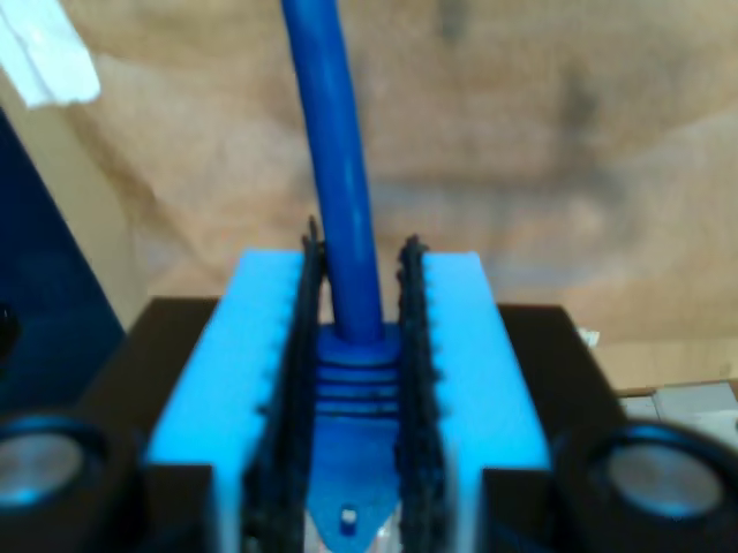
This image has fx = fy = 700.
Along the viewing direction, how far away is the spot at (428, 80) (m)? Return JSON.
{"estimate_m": 0.331}

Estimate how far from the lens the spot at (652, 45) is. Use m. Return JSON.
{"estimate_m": 0.314}

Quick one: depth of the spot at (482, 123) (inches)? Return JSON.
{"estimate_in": 13.6}

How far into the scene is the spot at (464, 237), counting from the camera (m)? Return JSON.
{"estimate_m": 0.387}

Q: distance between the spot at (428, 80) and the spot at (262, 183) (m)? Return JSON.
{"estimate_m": 0.106}

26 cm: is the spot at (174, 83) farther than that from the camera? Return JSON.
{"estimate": true}

